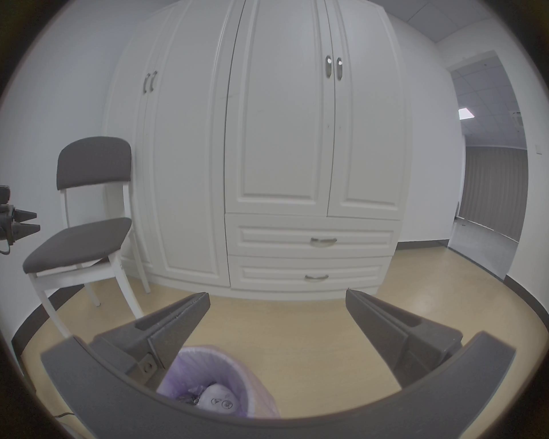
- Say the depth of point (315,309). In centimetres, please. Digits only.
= 63.7
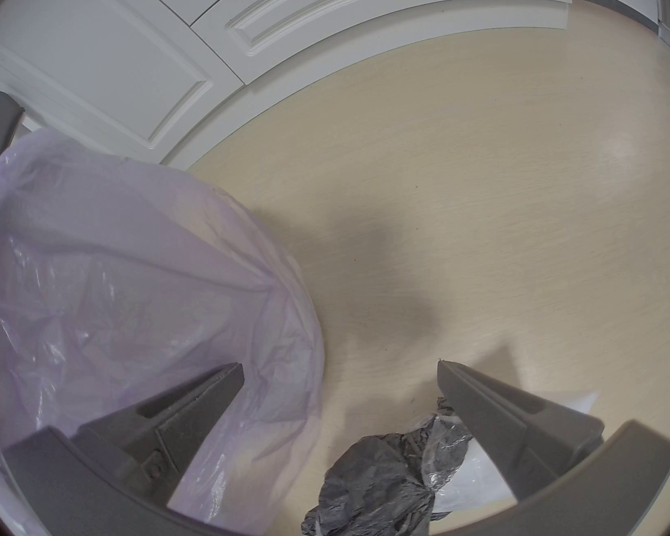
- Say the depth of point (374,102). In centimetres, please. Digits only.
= 27.8
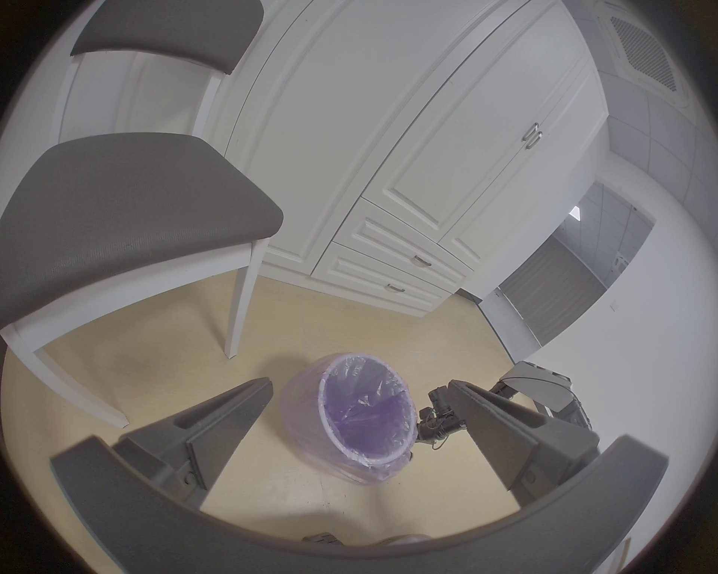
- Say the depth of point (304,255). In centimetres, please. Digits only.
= 67.9
